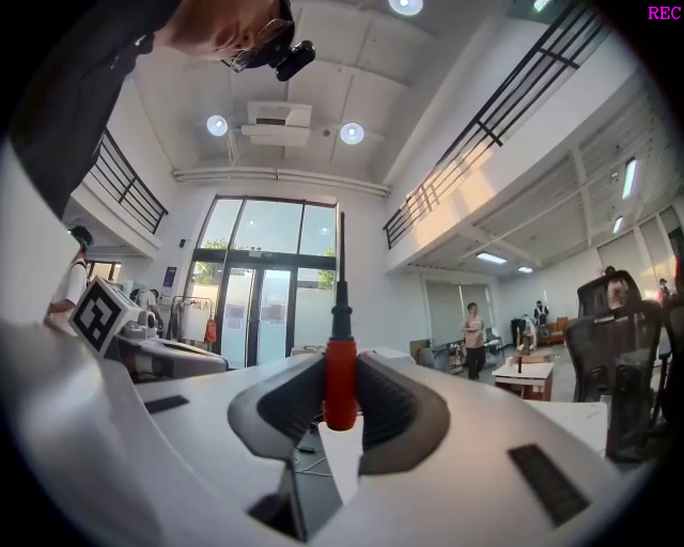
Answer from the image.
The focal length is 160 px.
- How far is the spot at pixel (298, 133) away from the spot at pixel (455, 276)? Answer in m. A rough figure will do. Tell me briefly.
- roughly 6.1 m
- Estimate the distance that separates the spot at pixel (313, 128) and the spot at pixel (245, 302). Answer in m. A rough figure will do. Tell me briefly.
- Around 4.9 m, point to point.
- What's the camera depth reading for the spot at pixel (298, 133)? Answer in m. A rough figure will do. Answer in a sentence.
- The spot at pixel (298, 133) sits about 3.1 m away.
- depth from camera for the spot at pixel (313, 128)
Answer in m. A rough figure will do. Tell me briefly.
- 3.5 m, roughly.
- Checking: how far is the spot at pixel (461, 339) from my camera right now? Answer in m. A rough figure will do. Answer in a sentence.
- I'd say 4.3 m.
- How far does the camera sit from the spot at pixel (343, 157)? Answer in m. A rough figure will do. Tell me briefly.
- Approximately 4.5 m.
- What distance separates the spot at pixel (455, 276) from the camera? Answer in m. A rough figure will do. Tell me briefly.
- About 4.6 m from the camera.
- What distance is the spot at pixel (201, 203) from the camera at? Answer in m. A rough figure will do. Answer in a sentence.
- That's 3.4 m.
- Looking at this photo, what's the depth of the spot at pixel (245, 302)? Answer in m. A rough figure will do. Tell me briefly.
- Roughly 3.2 m.
